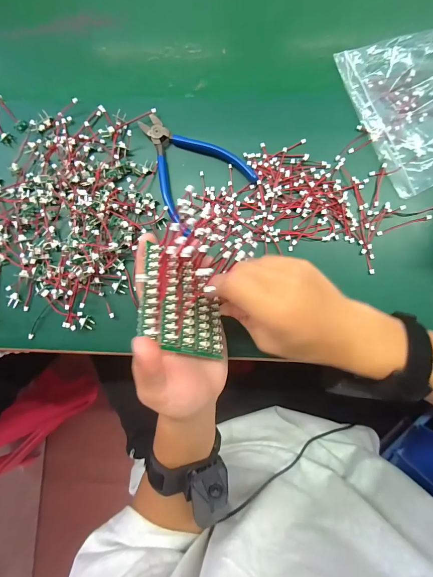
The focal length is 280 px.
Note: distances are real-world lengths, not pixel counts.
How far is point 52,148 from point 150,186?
0.406 feet

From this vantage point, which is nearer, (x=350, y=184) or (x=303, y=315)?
(x=303, y=315)

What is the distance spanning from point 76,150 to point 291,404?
58.4 cm

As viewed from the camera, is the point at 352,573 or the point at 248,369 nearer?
the point at 352,573

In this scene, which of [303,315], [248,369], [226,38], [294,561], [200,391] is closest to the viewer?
[303,315]

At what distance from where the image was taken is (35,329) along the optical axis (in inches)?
12.73

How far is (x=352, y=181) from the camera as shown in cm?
29.6

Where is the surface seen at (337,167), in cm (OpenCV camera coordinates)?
(13.4, -13.3, 29.8)

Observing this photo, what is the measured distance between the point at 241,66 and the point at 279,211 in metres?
0.92

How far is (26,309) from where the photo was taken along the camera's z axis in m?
0.33

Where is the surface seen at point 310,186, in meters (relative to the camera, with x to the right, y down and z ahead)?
(0.100, -0.108, 0.289)

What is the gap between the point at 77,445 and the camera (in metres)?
1.09

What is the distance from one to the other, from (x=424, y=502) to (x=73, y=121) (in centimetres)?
54.9

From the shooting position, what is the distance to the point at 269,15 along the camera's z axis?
83.2cm

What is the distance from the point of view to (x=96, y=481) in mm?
1110

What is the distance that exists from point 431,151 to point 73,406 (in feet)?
3.49

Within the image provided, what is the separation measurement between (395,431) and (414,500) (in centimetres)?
47.2

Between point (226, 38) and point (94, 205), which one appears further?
point (226, 38)

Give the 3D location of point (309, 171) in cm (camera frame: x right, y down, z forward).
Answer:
(10.3, -12.9, 29.9)

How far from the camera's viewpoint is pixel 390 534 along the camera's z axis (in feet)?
0.85

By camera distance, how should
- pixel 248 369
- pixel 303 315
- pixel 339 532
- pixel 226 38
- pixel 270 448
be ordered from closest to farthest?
pixel 303 315
pixel 339 532
pixel 270 448
pixel 248 369
pixel 226 38

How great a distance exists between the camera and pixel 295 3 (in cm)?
81.9

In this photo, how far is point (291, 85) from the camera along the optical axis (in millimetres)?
929
